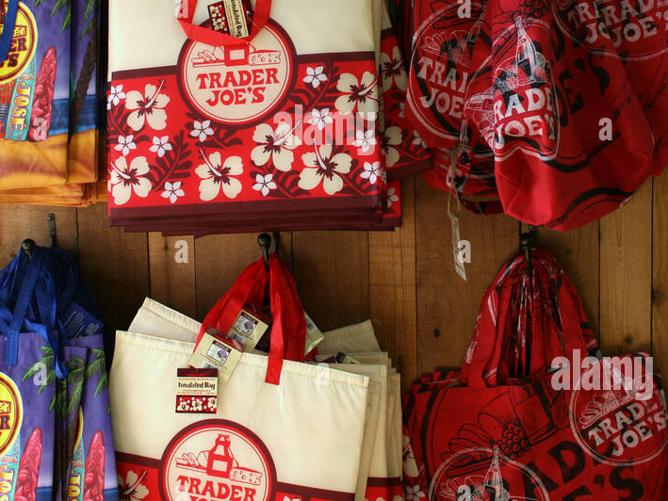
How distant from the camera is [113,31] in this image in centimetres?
145

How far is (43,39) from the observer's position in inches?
59.1

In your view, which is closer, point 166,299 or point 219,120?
point 219,120

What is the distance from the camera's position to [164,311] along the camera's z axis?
1.62 metres

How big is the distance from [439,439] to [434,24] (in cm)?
80

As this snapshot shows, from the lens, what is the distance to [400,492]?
1.60 meters

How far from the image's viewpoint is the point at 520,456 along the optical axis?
1569mm

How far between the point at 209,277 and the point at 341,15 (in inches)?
25.3

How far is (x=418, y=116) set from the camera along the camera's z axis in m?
1.43

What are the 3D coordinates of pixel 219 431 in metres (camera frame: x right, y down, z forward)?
(-0.21, 0.33, 1.51)

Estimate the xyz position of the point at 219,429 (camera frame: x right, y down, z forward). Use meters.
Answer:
(-0.21, 0.33, 1.51)

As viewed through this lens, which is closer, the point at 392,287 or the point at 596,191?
the point at 596,191

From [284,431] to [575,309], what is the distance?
614 millimetres

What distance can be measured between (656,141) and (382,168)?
481 mm

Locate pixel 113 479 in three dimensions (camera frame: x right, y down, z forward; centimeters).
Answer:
(-41, 42, 153)

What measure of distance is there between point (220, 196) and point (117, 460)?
0.55 m

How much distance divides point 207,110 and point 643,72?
768 millimetres

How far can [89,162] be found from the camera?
153 cm

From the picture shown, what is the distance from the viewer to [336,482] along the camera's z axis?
149cm

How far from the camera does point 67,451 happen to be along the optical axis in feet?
5.14

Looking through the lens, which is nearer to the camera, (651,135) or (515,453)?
(651,135)
